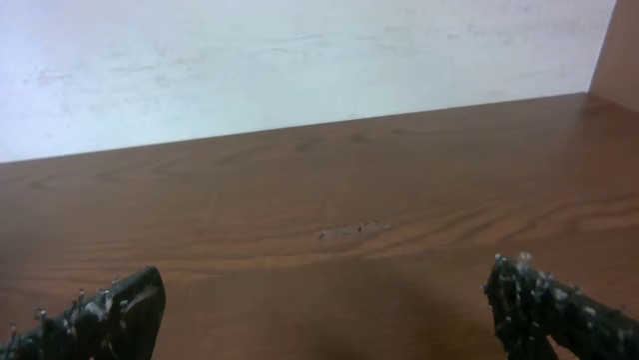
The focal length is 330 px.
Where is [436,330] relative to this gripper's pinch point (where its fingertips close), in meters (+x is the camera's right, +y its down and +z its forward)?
(0.094, 0.084, 0.157)

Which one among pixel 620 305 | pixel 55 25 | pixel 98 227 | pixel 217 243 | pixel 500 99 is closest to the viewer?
pixel 620 305

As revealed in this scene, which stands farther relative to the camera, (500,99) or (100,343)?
(500,99)

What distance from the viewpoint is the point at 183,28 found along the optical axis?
51.9cm

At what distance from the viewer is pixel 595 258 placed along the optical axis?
29.3 cm

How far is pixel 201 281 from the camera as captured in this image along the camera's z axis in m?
0.319

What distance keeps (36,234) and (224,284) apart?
0.290 metres

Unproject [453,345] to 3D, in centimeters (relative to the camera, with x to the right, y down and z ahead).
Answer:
(10.3, 12.5, 24.1)

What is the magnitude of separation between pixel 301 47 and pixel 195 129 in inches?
9.70

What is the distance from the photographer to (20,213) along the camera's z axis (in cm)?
45.7

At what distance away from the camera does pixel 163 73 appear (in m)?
0.552

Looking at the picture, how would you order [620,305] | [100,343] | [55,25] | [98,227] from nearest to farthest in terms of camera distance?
[100,343] → [620,305] → [98,227] → [55,25]

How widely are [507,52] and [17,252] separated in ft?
2.585

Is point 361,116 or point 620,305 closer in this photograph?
point 620,305

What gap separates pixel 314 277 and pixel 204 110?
40.9 cm

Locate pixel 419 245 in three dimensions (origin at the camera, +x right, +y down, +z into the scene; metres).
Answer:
(0.105, 0.068, 0.329)

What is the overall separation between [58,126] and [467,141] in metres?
0.713

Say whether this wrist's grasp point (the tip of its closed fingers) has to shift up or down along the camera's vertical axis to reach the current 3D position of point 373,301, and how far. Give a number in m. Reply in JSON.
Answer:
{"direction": "down", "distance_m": 0.071}

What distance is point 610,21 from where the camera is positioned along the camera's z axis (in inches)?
21.92

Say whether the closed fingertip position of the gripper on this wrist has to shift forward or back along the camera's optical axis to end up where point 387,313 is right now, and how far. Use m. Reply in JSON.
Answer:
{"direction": "forward", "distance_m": 0.174}

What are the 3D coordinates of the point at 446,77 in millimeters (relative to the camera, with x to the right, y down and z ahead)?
(237, -184, 587)

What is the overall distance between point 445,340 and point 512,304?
191 millimetres

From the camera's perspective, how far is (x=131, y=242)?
14.91 inches

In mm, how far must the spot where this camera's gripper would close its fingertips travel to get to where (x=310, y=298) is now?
207

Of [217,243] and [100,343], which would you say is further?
[217,243]

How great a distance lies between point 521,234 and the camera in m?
0.327

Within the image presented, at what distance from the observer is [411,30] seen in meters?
0.543
